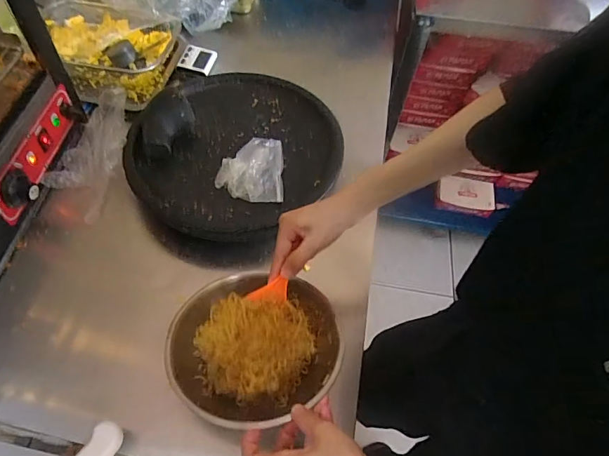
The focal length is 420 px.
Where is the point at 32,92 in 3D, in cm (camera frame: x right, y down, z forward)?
(-42.4, -21.2, 61.8)

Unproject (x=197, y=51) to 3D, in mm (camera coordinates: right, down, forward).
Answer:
(-221, -361, 841)

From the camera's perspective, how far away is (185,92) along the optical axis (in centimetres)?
71.8

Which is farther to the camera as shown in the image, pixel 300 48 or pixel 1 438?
pixel 300 48

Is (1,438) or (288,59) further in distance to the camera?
(288,59)

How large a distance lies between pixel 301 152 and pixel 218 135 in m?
0.143

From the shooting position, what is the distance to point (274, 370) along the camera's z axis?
1.389ft

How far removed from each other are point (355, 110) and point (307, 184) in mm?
802

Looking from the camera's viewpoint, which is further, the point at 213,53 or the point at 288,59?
the point at 288,59

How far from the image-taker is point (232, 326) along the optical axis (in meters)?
0.435

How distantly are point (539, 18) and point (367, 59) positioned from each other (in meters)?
0.414

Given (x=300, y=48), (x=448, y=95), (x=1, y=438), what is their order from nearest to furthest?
(x=1, y=438) → (x=300, y=48) → (x=448, y=95)

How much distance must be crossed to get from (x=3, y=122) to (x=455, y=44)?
1.114 metres

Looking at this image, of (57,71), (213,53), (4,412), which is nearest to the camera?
(4,412)

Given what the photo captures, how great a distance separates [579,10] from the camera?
1048 millimetres

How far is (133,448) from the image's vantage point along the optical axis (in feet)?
1.560

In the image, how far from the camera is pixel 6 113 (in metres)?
0.580

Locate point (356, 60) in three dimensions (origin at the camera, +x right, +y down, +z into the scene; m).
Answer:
(0.146, -0.479, 1.215)

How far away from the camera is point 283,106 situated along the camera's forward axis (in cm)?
73.2

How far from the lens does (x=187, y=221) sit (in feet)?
1.945

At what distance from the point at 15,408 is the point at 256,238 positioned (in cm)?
39.4

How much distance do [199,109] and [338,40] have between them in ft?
1.967

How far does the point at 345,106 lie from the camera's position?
135.0 cm
